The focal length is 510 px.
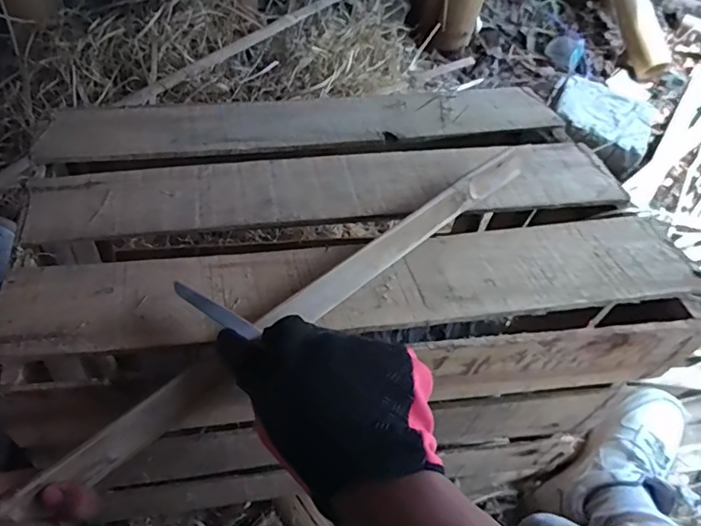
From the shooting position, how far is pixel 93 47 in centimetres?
91.4

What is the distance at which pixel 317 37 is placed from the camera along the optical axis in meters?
1.095

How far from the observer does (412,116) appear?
61.1 centimetres

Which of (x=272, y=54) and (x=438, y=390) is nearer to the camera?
(x=438, y=390)

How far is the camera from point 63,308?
0.374 meters

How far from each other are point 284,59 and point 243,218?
679 millimetres

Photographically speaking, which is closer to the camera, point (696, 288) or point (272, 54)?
point (696, 288)

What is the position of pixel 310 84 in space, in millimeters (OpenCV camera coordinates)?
(-84, -348, 1015)

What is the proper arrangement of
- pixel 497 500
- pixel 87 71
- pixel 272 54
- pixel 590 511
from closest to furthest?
pixel 590 511 < pixel 497 500 < pixel 87 71 < pixel 272 54

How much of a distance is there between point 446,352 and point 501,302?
6.5 cm

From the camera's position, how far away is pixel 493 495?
75.2 centimetres

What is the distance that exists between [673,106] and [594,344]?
1.160 meters

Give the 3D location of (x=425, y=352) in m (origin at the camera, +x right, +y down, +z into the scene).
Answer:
(0.055, 0.070, 0.416)

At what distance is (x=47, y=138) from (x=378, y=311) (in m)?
0.399

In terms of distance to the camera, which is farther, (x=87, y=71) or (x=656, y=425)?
(x=87, y=71)

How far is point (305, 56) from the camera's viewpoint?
1.036m

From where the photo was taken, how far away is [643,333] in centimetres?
46.6

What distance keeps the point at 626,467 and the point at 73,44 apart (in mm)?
1113

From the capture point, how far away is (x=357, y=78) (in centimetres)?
104.2

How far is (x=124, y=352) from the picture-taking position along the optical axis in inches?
14.18

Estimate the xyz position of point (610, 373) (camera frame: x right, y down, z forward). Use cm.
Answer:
(23.1, 10.2, 51.2)

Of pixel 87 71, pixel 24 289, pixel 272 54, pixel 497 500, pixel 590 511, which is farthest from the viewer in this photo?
pixel 272 54

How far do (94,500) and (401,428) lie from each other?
0.199m
